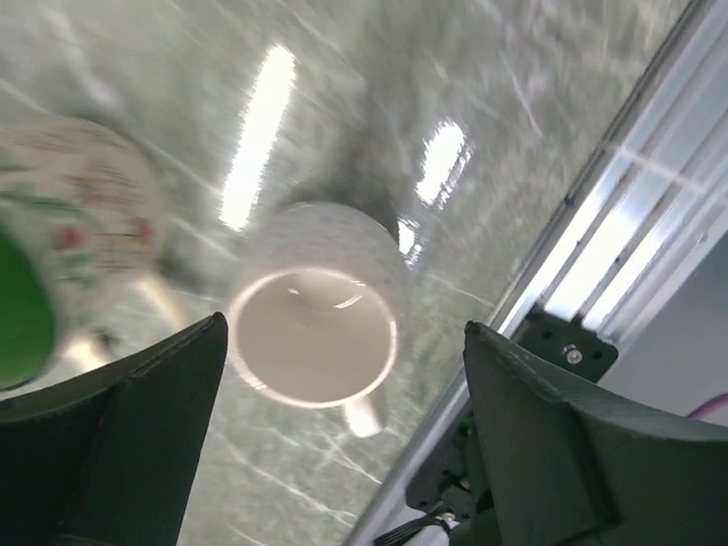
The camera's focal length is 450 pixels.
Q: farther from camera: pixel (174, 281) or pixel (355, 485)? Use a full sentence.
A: Seen from the camera, of pixel (174, 281) and pixel (355, 485) the further one is pixel (355, 485).
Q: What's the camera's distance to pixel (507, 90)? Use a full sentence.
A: Along the camera's viewing axis, pixel (507, 90) is 0.235 meters out.
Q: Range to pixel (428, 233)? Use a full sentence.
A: Relative to the camera, pixel (428, 233) sits at a depth of 0.271 meters.
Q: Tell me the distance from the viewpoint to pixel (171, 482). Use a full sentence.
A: Pixel (171, 482) appears at a camera distance of 0.107 meters.
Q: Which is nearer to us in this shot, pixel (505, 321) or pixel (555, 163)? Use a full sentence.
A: Comparing how far pixel (505, 321) and pixel (555, 163) are from the camera, the nearer is pixel (555, 163).
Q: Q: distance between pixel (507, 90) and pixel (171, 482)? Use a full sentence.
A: The 3D distance between pixel (507, 90) and pixel (171, 482) comes to 0.231 meters.
